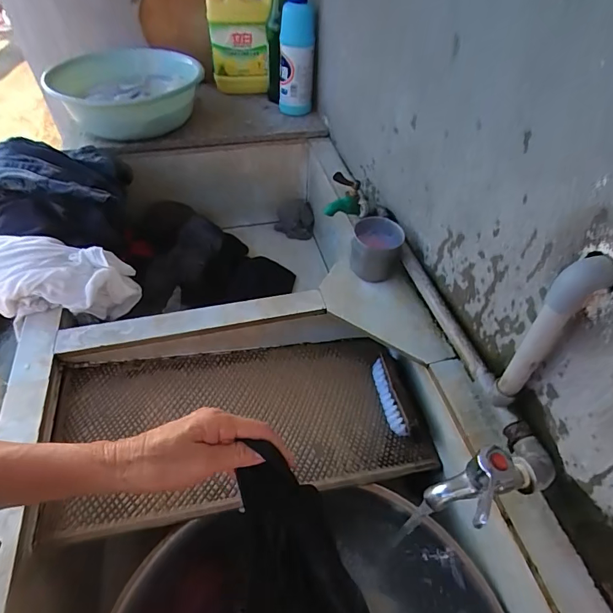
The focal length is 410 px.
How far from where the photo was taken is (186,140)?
0.797m

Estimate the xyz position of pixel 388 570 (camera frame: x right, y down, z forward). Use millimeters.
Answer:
(93, 301, 466)

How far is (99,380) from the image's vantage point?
50.5 centimetres

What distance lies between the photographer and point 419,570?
0.456 meters

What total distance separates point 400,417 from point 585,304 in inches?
10.13

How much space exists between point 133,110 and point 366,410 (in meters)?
0.643

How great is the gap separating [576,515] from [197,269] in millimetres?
659

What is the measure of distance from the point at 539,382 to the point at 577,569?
165mm

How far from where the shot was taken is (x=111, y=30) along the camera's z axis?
0.873m

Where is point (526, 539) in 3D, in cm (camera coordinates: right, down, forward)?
(20.3, 21.5, 37.7)

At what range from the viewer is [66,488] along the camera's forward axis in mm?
298

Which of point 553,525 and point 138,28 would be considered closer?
point 553,525

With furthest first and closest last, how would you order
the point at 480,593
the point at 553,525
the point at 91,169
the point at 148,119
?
the point at 148,119 → the point at 91,169 → the point at 480,593 → the point at 553,525

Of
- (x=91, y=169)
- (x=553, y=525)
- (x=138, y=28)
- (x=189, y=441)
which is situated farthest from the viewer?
(x=138, y=28)

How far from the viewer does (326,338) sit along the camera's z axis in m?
0.605

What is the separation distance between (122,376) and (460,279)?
43.2cm

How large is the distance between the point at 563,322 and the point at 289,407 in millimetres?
322

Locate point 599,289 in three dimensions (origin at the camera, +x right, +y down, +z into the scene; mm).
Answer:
(215, -13, 300)

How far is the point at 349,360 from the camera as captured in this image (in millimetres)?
595

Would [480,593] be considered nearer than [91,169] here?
Yes

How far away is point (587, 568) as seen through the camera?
0.358 metres

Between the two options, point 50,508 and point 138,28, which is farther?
point 138,28

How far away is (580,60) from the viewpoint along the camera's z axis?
0.902ft
